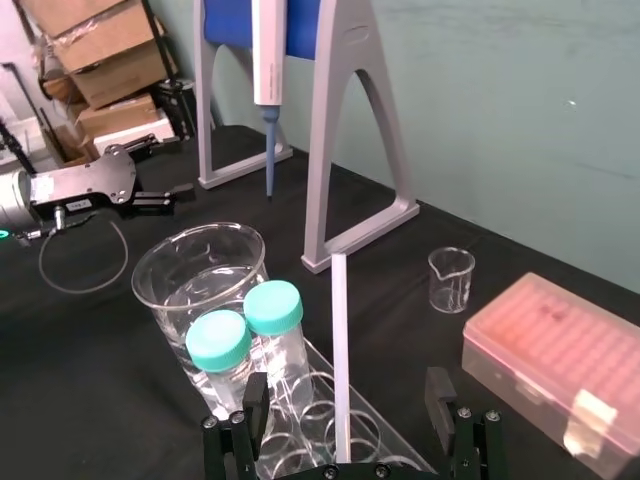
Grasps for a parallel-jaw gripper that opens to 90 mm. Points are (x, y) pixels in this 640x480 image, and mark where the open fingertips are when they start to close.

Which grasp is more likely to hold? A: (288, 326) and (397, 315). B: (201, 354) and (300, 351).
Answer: A

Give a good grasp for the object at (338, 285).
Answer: [[292, 415], [396, 419]]

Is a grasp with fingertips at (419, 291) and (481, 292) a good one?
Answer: Yes

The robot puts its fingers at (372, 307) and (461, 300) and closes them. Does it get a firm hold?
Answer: No

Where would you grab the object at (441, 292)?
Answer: [[415, 281], [483, 289]]

